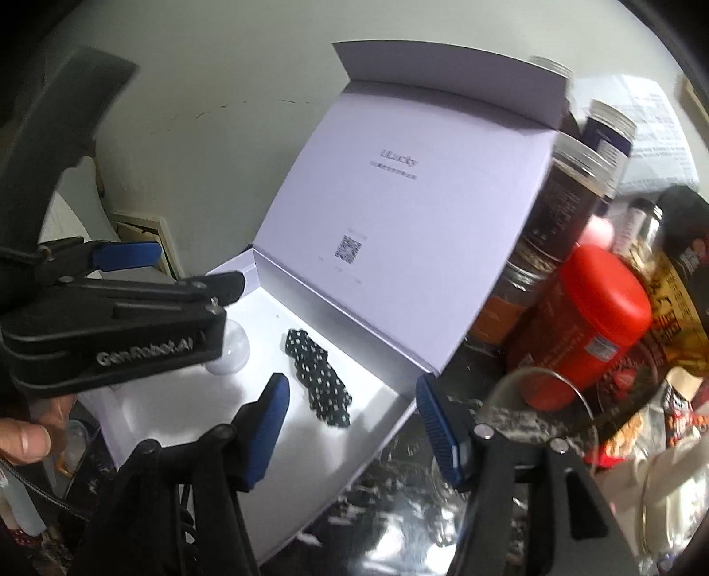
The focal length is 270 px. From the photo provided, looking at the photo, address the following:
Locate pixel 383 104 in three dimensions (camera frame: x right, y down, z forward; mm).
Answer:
(30, -198, 211)

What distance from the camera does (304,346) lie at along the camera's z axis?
23.7 centimetres

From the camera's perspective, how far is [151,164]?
19.31 inches

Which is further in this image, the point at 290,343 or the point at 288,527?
the point at 290,343

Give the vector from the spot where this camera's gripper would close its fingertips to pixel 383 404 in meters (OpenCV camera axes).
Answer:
(0.027, 0.050, 0.099)

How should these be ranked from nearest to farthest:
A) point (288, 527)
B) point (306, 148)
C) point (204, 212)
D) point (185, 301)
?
point (185, 301), point (288, 527), point (306, 148), point (204, 212)

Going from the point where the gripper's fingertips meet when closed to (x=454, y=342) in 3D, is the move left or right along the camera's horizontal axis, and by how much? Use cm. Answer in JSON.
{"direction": "right", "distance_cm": 7.1}

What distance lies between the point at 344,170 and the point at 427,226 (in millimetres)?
96

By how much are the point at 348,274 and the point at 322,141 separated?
0.478 ft

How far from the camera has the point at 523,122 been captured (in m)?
0.153

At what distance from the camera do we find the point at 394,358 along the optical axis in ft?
0.693

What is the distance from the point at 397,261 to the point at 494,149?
123mm

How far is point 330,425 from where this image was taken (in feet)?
0.692

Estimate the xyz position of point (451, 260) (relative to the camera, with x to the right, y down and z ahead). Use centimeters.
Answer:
(7.1, -3.3, 18.4)

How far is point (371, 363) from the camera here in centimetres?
23.9

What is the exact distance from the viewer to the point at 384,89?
21.1 cm

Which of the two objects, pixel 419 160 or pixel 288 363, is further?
pixel 288 363

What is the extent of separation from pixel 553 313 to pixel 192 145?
0.657 metres

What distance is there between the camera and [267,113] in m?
0.345

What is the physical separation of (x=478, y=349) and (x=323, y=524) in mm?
232

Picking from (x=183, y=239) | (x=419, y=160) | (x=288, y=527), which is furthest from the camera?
(x=183, y=239)

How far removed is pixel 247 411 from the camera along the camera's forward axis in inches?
3.48

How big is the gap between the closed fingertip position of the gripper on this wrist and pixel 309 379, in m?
0.097

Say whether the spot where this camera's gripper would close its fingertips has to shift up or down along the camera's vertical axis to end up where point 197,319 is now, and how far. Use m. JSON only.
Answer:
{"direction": "up", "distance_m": 0.032}

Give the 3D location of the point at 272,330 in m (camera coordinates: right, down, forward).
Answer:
(-0.083, 0.024, 0.275)

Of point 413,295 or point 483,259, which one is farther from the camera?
point 413,295

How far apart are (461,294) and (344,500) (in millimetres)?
179
